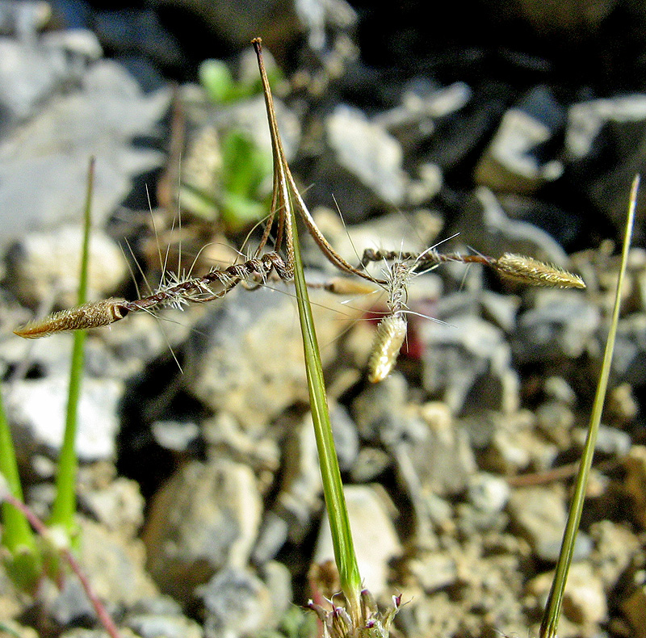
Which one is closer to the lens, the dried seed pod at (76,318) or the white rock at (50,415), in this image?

dried seed pod

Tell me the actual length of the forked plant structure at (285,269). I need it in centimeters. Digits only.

3.9

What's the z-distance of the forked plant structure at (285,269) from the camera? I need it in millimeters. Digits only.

63

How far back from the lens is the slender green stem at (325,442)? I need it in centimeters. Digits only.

6.4

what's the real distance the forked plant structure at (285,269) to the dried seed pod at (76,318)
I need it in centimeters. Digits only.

1.5

